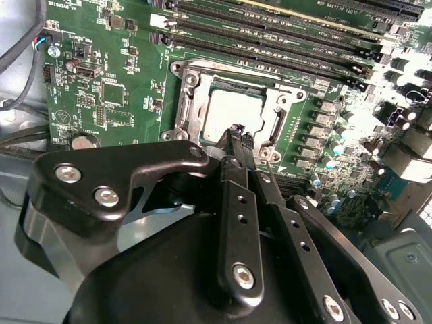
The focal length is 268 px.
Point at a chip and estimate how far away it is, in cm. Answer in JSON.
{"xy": [229, 109], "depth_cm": 20.1}
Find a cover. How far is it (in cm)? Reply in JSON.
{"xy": [184, 111], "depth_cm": 20.3}
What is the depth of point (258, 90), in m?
0.198
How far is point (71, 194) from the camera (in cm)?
6.8
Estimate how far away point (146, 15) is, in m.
0.177
